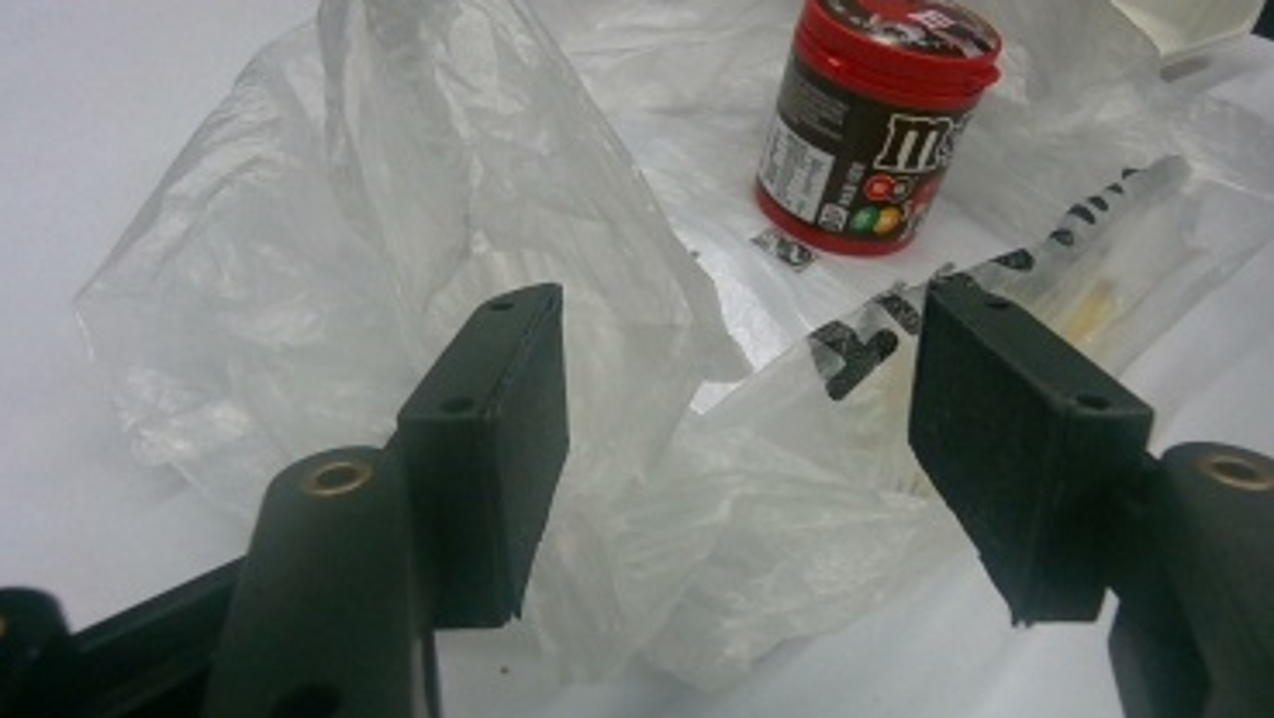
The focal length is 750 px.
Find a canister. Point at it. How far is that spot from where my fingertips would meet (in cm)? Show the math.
Where the fingertips would meet: at (761, 375), depth: about 11.2 cm
Canister: at (868, 112), depth: about 23.1 cm
Forward = object depth - fingertip depth = 23.1 - 11.2 = 11.9 cm
Right of the fingertips: about 4.4 cm
Down from the fingertips: about -7.9 cm
Straight-line distance = sqrt(forward^2 + right^2 + down^2) = sqrt(11.9^2 + 4.4^2 + (-7.9)^2) = 14.9 cm
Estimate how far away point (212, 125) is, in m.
0.186
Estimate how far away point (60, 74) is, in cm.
26.9
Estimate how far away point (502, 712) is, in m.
0.144
